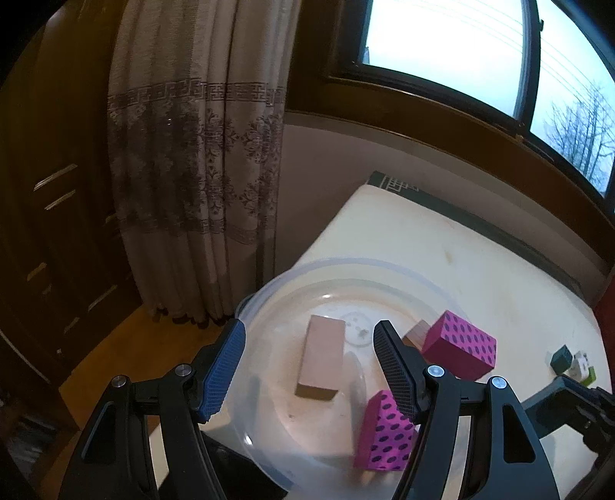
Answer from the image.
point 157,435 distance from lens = 4.4 inches
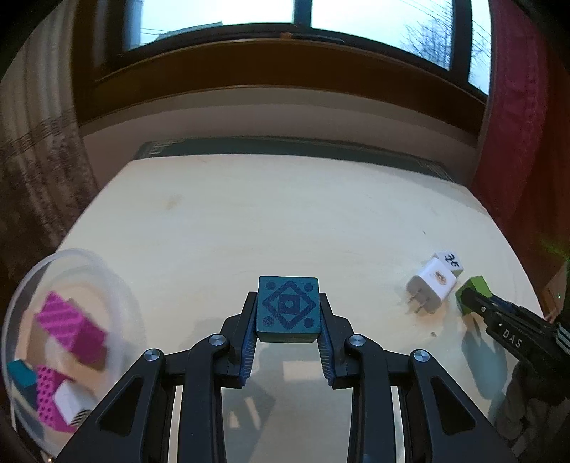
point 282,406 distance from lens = 4.7 inches
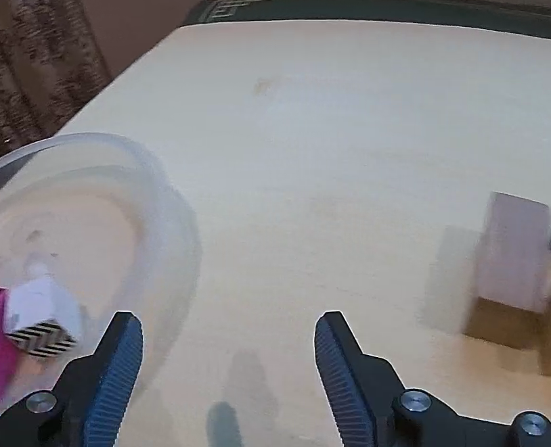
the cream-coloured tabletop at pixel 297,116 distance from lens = 11.4 inches
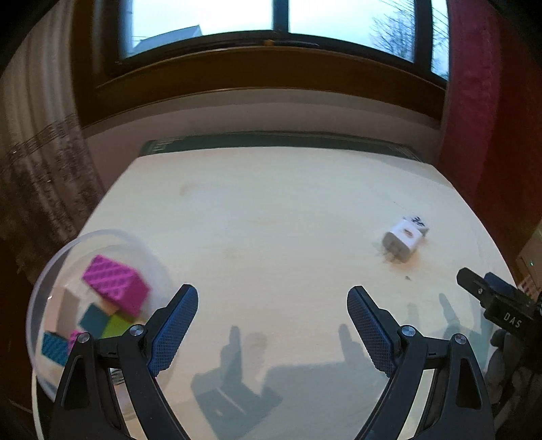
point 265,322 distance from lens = 6.9 inches
